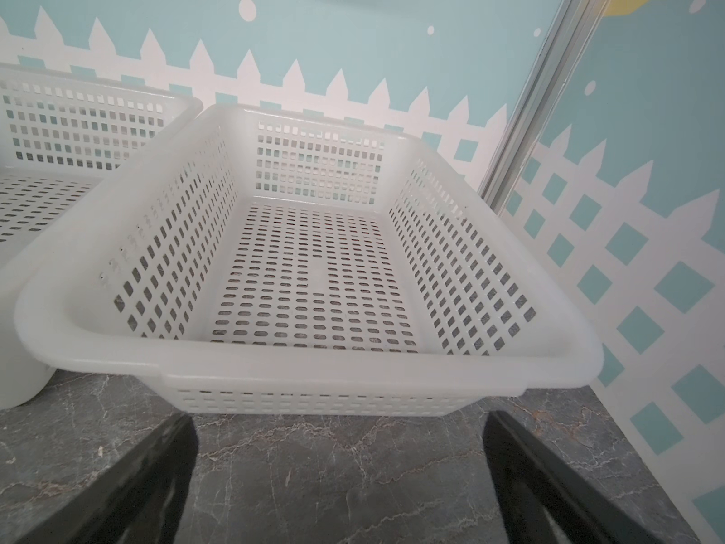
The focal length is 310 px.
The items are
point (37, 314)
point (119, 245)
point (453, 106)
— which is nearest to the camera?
point (37, 314)

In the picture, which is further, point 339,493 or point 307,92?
point 307,92

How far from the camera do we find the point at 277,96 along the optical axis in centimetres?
40.4

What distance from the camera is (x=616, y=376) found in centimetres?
32.1

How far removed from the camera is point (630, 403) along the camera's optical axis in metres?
0.307

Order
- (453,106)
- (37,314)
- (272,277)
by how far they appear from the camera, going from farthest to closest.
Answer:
(453,106) → (272,277) → (37,314)

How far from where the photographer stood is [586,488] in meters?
0.064

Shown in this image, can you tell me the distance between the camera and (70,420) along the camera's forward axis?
0.170m

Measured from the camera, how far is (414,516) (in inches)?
7.19

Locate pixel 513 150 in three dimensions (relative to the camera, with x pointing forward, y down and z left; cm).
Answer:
(46.1, -16.8, -22.0)

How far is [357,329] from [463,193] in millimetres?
151

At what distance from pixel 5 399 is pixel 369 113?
0.445 m

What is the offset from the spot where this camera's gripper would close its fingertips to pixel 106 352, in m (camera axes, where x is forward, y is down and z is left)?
(0.004, -0.021, 0.080)

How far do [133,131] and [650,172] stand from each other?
1.817ft

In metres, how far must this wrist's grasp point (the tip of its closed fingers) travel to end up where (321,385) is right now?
0.021

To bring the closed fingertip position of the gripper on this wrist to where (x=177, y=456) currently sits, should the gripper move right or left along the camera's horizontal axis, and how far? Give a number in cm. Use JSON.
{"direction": "left", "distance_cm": 4.0}

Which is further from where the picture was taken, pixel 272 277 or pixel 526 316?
pixel 272 277

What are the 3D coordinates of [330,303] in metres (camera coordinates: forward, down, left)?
(0.284, 0.026, 0.031)

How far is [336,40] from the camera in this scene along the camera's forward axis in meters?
0.377

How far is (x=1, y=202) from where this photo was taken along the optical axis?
0.278m

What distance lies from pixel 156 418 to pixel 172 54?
1.332 ft

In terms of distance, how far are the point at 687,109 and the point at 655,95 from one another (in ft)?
0.114

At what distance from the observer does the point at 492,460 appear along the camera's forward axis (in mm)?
90

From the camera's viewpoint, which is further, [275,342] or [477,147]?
[477,147]

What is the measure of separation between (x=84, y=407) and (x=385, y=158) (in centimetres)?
37.5

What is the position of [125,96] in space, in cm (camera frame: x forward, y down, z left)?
(32.8, -19.2, 27.8)

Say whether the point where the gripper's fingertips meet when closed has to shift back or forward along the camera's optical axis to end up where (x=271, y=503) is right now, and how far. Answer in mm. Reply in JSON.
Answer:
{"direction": "forward", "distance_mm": 73}
